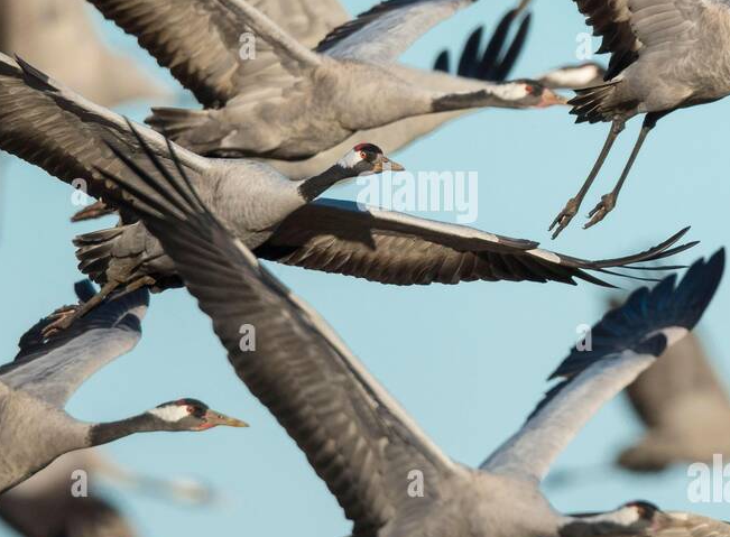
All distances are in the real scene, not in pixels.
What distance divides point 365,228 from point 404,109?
66 centimetres

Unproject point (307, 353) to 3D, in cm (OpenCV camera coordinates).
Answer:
(-24, 37, 1149)

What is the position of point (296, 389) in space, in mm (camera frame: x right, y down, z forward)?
(-297, 526, 11669)

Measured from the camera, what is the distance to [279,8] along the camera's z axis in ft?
53.3

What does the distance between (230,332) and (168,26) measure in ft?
9.96

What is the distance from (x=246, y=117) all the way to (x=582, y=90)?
5.87 feet

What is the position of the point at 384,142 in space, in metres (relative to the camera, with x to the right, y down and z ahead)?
(0.13, -0.83, 17.64)

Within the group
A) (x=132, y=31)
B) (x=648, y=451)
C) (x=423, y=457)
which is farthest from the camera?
(x=648, y=451)

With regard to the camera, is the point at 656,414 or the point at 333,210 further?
the point at 656,414

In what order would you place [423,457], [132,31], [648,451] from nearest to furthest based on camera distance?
[423,457] → [132,31] → [648,451]

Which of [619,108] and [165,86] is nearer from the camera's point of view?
[619,108]

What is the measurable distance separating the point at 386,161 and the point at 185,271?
2.21 m

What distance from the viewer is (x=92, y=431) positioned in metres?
12.8

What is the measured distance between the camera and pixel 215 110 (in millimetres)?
13980

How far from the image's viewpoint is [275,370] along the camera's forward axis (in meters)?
11.6

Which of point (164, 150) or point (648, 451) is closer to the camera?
point (164, 150)

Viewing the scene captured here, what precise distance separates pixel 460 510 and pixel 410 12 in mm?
4210

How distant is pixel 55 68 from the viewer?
808 inches

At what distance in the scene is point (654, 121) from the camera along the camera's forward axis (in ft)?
47.1

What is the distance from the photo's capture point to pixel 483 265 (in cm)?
1415

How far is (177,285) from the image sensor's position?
44.8 ft

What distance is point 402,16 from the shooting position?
15.3 m

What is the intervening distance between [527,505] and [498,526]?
0.58ft
